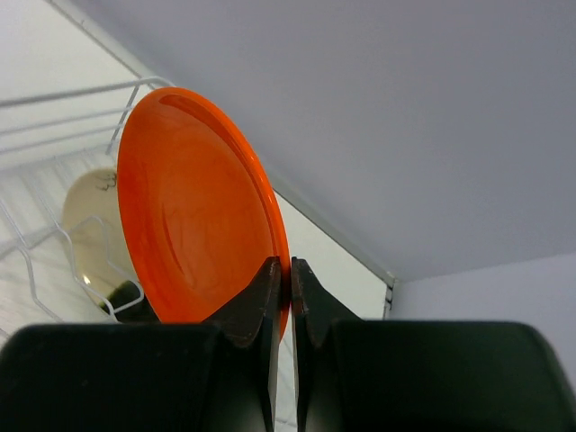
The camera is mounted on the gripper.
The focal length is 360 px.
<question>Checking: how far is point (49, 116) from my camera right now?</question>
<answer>0.365 m.</answer>
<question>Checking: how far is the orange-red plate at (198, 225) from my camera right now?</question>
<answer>0.191 m.</answer>
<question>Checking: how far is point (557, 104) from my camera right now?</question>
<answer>0.363 m.</answer>
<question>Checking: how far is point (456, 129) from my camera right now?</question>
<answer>0.420 m.</answer>
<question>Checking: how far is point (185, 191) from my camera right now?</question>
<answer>0.191 m.</answer>
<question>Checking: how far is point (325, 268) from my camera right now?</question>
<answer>0.579 m.</answer>
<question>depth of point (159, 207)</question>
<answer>0.209 m.</answer>
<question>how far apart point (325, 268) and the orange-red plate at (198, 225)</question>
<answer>0.412 m.</answer>
